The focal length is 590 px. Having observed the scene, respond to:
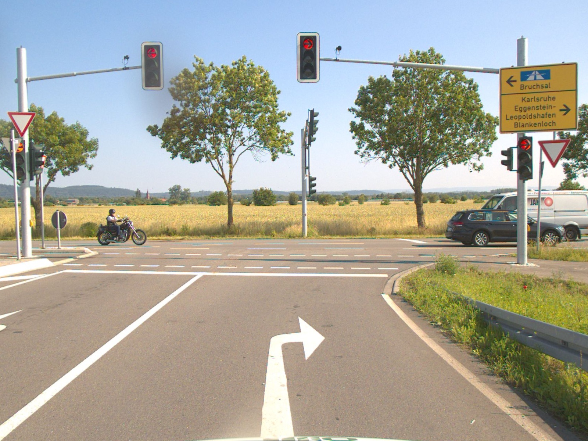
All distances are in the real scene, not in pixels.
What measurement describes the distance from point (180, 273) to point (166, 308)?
471 cm

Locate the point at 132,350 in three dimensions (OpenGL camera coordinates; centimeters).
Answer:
(-175, -134, -639)

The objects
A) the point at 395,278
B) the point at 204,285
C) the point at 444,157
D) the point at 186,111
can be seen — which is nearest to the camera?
the point at 204,285

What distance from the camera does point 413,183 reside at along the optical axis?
44.8 m

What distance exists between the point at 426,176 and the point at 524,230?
19.7 meters

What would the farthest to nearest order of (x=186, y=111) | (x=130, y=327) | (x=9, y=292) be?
(x=186, y=111), (x=9, y=292), (x=130, y=327)

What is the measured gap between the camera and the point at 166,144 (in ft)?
138

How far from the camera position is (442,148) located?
4281 cm

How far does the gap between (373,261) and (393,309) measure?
7.80 meters

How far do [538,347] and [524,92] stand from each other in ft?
39.6

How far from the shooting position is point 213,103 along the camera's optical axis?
132ft

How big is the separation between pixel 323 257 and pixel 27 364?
13.0 metres

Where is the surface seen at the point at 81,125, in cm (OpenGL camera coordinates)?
(-1663, 709, -4600)

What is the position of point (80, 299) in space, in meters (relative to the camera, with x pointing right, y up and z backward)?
(-3.57, -1.26, -9.85)

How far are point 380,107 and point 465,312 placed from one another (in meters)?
34.2

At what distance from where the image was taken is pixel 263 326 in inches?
308

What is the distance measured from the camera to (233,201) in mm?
43774

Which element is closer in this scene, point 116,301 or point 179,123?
point 116,301

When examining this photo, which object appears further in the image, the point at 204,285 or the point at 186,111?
the point at 186,111

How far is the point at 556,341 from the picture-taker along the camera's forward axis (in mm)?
6016

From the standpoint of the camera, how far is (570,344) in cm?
579

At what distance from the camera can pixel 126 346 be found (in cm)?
659

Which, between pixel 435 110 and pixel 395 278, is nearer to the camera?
pixel 395 278
